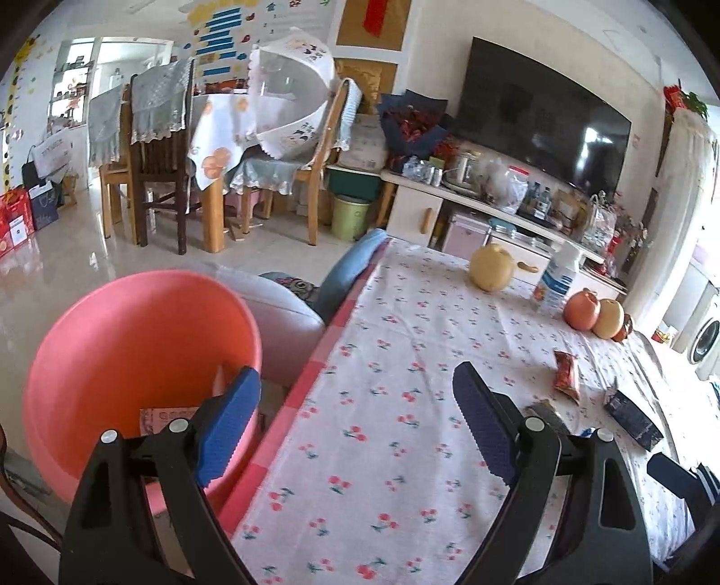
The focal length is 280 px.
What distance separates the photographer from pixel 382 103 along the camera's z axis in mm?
1223

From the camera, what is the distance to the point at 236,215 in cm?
151.2

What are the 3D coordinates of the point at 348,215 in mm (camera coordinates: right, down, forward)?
(-39, -441, 1508)

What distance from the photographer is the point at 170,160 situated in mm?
931

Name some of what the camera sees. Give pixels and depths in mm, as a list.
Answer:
- pink bin [135,351]: 218 mm
- red wrapper [566,369]: 256 mm

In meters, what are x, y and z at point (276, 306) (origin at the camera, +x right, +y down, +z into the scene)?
(-0.086, 0.013, 0.294)

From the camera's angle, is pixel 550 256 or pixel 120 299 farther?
pixel 550 256

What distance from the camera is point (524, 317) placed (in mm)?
386

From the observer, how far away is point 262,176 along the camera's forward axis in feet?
4.10

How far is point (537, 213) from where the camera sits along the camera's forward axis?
49.61 inches

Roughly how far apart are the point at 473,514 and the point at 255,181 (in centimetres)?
147.2

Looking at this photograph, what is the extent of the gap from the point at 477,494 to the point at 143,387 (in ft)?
1.15

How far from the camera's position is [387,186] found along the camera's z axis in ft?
4.50

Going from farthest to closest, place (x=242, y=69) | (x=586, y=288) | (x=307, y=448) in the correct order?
(x=242, y=69) → (x=586, y=288) → (x=307, y=448)

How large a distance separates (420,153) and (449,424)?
1418 mm

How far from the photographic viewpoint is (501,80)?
1054 mm

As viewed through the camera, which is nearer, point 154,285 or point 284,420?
point 284,420

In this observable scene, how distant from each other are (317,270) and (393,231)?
0.48m
